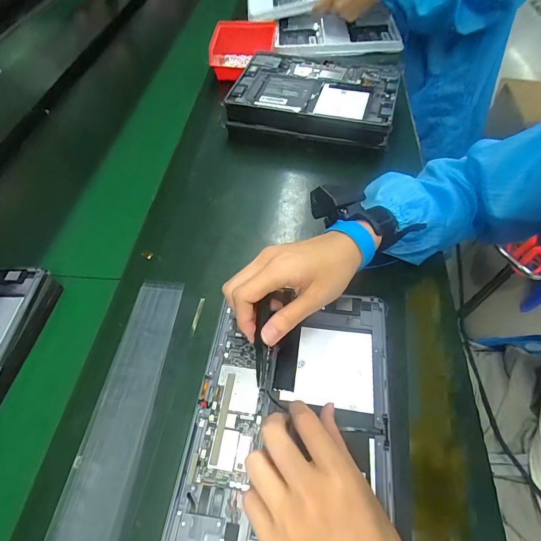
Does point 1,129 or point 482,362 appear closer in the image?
point 482,362

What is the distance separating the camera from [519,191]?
0.329 m

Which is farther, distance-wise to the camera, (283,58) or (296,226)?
(283,58)

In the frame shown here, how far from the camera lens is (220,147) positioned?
0.539 m

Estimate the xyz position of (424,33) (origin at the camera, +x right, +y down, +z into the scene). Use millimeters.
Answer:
(332, -512, 710)

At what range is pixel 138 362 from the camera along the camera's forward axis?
344 mm

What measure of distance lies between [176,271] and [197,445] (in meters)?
0.202

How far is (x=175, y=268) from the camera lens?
40.8cm

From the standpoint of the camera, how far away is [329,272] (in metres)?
0.292

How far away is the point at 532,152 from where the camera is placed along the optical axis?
1.064 feet

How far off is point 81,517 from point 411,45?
0.954 meters

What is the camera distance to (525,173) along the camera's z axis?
1.075ft

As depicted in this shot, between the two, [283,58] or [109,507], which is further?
[283,58]

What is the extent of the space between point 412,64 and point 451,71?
10.3 centimetres

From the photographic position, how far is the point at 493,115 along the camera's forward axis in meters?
1.213

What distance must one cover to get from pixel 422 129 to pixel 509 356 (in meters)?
0.660

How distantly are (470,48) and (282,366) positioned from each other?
82.4 centimetres

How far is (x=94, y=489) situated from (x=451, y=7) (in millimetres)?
958

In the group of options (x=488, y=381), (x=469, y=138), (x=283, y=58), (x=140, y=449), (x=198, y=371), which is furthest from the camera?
(x=469, y=138)

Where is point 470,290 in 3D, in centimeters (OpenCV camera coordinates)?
(62.9, 6.2, 103.2)

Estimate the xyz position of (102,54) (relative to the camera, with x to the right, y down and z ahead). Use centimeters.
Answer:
(-56.9, -73.3, 111.7)

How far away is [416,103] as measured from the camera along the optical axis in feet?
2.661

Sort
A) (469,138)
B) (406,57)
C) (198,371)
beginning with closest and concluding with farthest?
(198,371), (406,57), (469,138)
